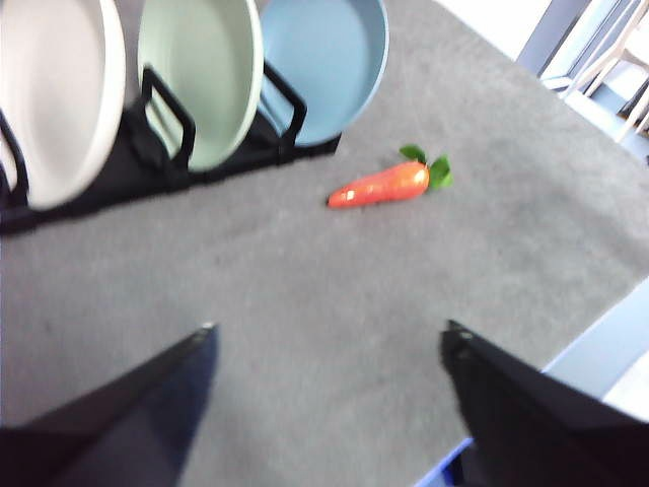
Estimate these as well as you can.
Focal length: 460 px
> How much should the hand move in the plane normal to the approach direction to point right at the green plate at pixel (201,80)?
140 millimeters left, then 62 millimeters up
> In this picture, the carrot at pixel (385,185) is left of the gripper or right?
right
> Where is the rack at pixel (163,152) left-right relative to the gripper fingers, and how far?
180 millimeters left
